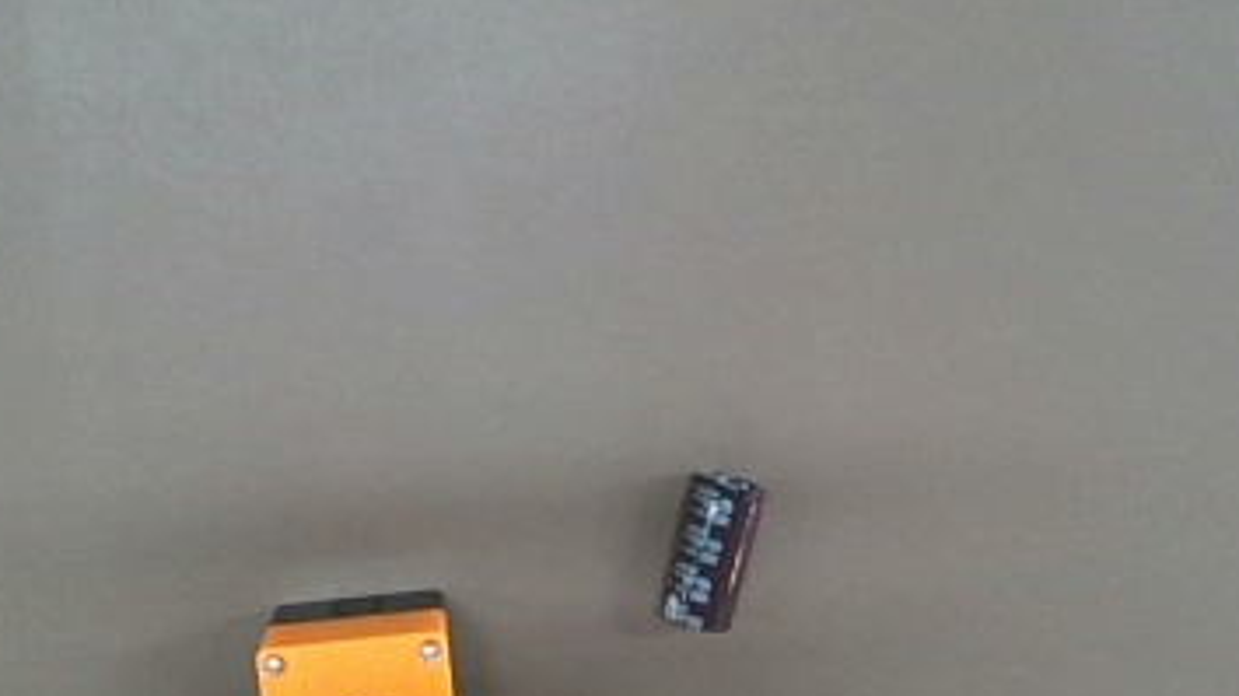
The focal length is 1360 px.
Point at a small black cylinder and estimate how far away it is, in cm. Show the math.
Position in the image: (701, 550)
Edge pixels: (690, 631), (729, 478)
Size in pixels = √((729 − 690)² + (631 − 478)²) = 158 px
Physical size ≈ 6.4 cm
Depth = focal length × physical size ÷ size in pixels = 1360 × 6.4 ÷ 158 = 55.1 cm
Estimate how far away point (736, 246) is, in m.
0.55
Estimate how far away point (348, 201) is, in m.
0.54
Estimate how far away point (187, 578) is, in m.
0.56
